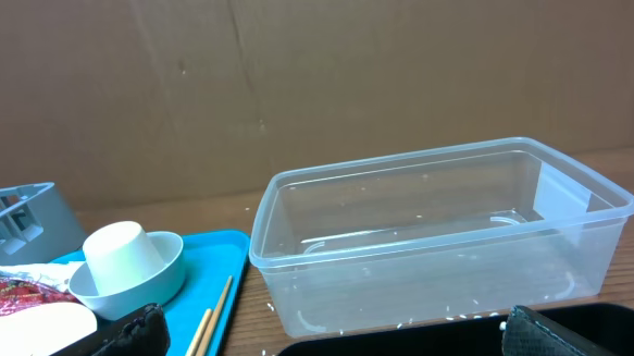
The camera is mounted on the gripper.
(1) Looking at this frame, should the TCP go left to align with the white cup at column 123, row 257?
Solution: Yes
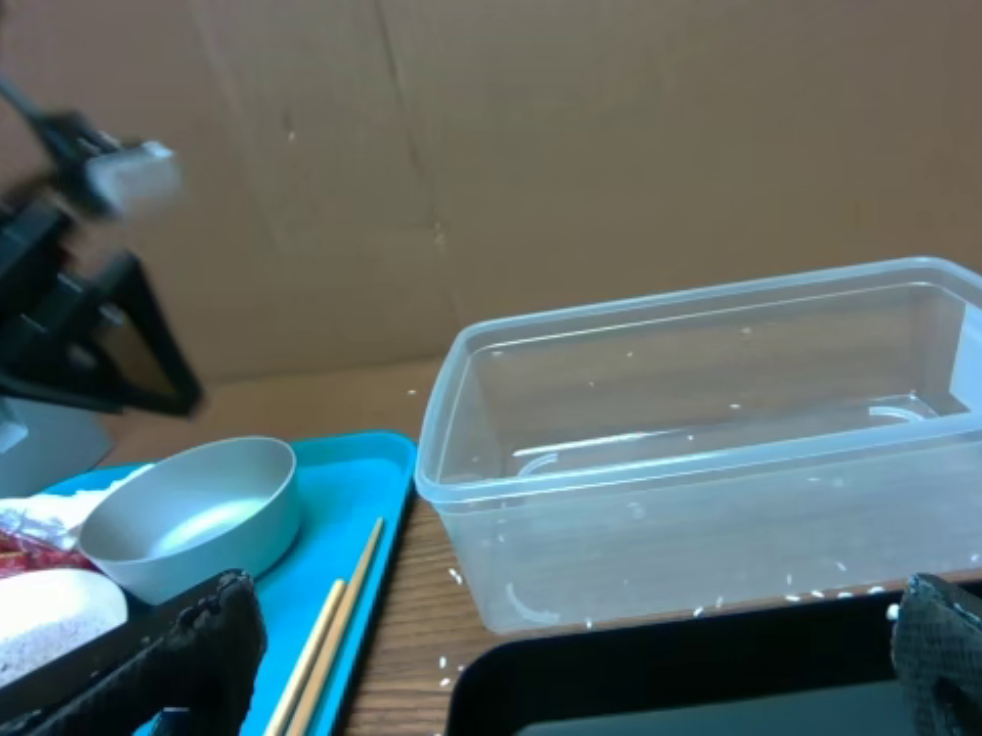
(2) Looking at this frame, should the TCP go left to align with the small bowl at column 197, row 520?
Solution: Yes
